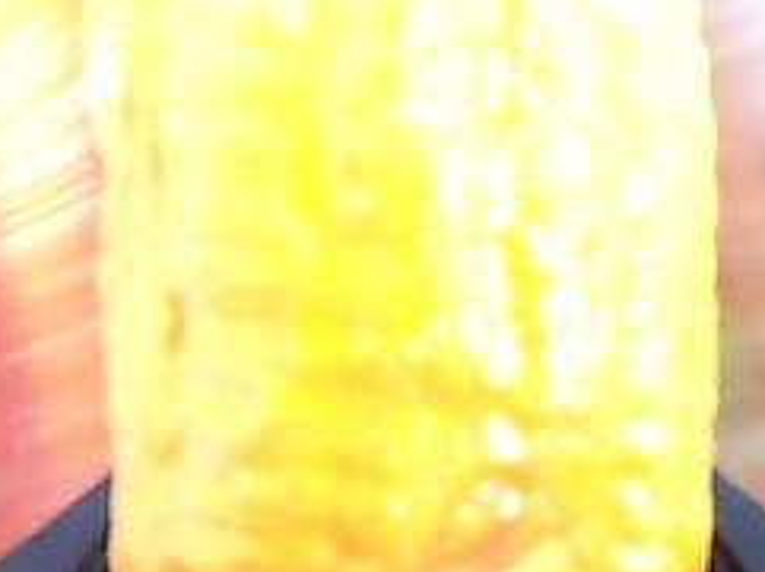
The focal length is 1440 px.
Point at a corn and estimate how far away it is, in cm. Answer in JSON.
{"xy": [398, 52], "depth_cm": 8.7}
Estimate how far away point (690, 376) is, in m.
0.096
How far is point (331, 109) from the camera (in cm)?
8.7
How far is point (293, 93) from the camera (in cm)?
8.7
